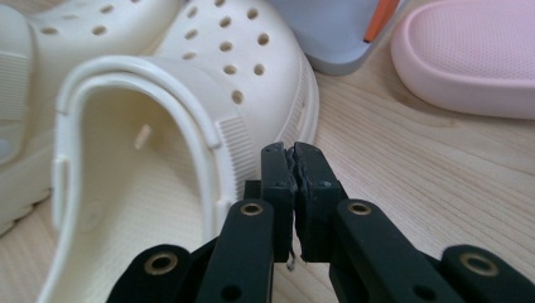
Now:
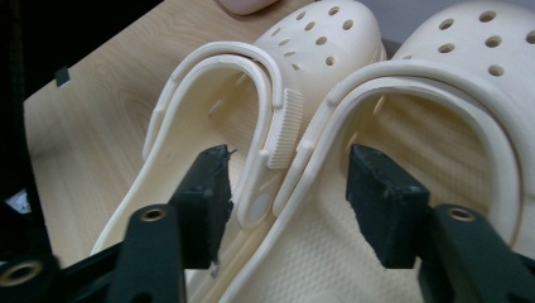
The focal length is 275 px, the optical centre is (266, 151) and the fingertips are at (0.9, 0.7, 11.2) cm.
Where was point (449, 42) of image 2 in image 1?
[193, 28]
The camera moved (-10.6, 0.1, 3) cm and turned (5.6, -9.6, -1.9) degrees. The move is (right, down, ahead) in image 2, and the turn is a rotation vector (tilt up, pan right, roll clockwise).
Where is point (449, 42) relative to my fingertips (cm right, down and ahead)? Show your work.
Match in image 1: (193, 28)
Lens distortion: small
Without the rotation = (193, 28) rotated by (-5.6, 9.6, 1.9) degrees = (246, 60)
Parallax in x = 246 - 449 = -203 px
Pixels from centre = 246 - 266 = -20 px
Depth = (focal length × move right - pixels from centre × move ahead) / parallax = (275 × (-10.6) - (-20) × 3) / (-203) = (-2915 - (-60)) / (-203) = -2855 / (-203) = 14.1 cm
Right of the camera = (x - centre x) × depth / focal length = (449 - 266) × 14.1 / 275 = 9.4 cm
Down from the camera = (y - centre y) × depth / focal length = (42 - 151) × 14.1 / 275 = -5.6 cm
From the fingertips = (right, down, depth) - fingertips = (9.4, -5.6, 14.1) - (0.9, 0.7, 11.2) = (8.5, -6.3, 2.9) cm
Is that point where the fingertips would close? no
